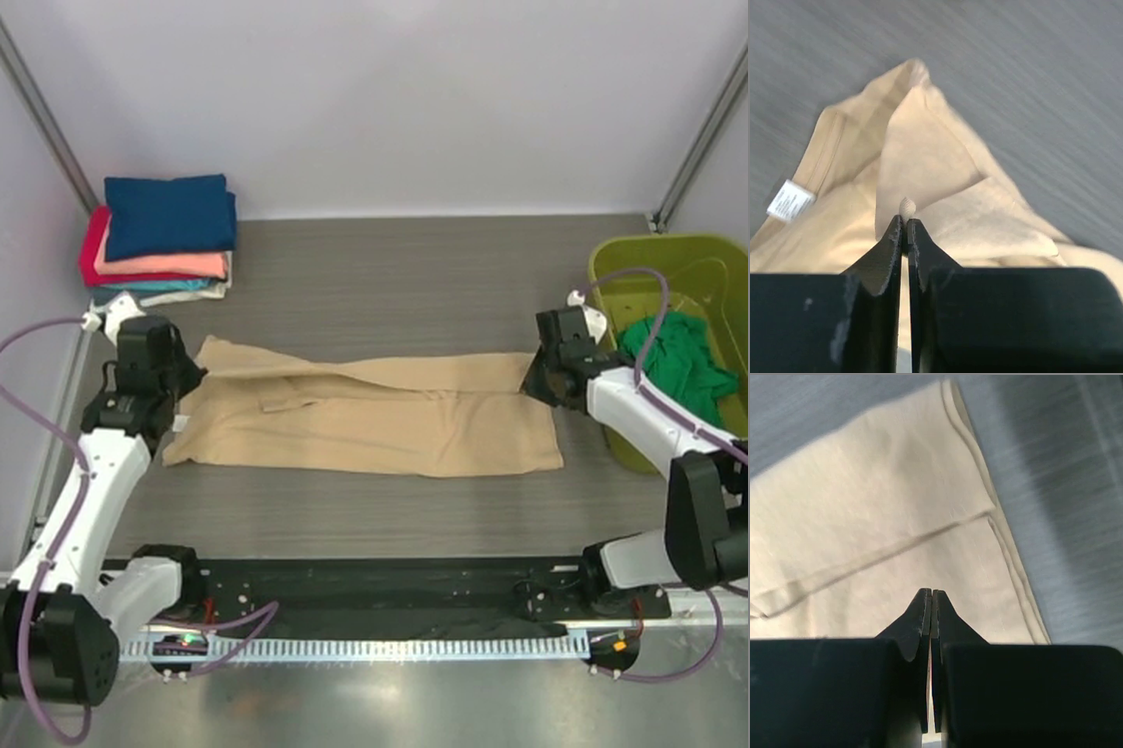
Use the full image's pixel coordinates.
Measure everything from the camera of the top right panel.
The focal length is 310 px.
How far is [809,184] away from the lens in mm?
266

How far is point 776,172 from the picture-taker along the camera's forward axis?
0.836ft

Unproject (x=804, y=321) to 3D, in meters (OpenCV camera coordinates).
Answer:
(-0.014, 0.014, 0.030)

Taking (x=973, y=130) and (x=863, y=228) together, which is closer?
(x=863, y=228)

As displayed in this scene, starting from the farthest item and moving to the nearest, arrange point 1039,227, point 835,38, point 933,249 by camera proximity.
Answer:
point 1039,227 > point 835,38 > point 933,249

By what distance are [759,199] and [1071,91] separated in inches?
14.96

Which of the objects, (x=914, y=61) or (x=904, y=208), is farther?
(x=914, y=61)

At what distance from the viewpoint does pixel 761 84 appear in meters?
0.250

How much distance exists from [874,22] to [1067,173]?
0.285 metres

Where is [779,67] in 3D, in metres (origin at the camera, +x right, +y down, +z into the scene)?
(-0.137, -0.104, 0.256)

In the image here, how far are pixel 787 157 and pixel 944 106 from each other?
160 mm

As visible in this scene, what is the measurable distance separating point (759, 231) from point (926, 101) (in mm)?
197

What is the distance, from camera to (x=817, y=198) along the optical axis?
26.9 cm

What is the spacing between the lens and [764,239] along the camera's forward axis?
250 millimetres

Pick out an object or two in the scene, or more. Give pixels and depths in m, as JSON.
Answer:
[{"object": "tan t-shirt", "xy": [928, 155], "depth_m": 0.309}, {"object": "white label", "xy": [789, 199], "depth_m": 0.258}]

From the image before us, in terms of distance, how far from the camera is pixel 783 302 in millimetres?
31

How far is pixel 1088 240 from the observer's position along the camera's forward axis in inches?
16.12

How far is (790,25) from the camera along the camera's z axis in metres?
0.260
